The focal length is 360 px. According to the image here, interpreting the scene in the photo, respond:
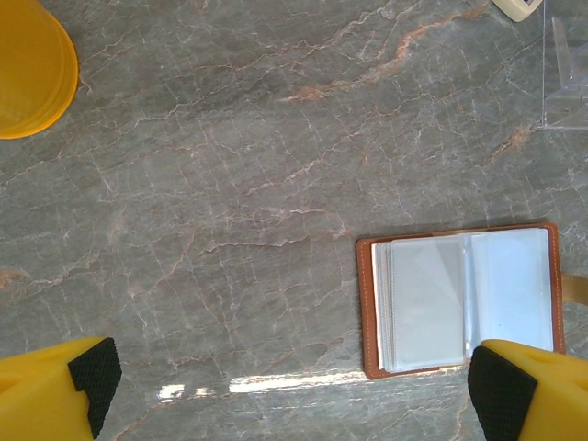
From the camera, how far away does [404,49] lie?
0.263 metres

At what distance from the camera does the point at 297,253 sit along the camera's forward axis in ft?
0.855

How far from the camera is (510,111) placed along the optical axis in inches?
10.83

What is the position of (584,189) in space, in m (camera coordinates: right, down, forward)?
(0.235, -0.025, 0.285)

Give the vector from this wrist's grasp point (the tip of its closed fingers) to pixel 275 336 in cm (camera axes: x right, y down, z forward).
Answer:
(-1.2, 4.9, 16.8)

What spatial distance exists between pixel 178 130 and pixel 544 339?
0.309m

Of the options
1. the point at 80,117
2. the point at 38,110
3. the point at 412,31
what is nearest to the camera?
the point at 38,110

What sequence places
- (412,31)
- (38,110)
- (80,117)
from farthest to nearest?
(412,31)
(80,117)
(38,110)

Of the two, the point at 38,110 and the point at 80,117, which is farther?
the point at 80,117

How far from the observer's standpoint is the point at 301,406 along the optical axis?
26.6 centimetres

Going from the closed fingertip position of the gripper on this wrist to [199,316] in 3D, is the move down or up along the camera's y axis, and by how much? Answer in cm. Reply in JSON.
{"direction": "down", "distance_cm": 3.2}

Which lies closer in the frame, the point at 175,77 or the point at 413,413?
the point at 175,77

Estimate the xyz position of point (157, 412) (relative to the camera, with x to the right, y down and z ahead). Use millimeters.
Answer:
(-93, 136, 254)

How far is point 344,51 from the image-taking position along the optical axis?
258 mm

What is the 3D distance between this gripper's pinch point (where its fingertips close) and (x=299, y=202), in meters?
0.172

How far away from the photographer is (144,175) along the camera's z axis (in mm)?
246

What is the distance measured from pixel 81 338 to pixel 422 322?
23.9 centimetres

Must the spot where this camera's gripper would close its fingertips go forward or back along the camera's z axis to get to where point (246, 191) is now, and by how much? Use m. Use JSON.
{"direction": "forward", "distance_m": 0.161}

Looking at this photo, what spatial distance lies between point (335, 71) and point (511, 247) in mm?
184

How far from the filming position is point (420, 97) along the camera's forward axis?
26.6cm

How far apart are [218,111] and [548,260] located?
0.887 ft

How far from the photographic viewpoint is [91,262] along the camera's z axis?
0.801ft

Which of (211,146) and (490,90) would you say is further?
(490,90)

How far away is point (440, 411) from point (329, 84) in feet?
0.859

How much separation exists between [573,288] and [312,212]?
0.689 feet

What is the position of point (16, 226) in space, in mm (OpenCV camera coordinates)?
(-182, 3, 238)

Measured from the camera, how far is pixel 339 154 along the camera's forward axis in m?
0.261
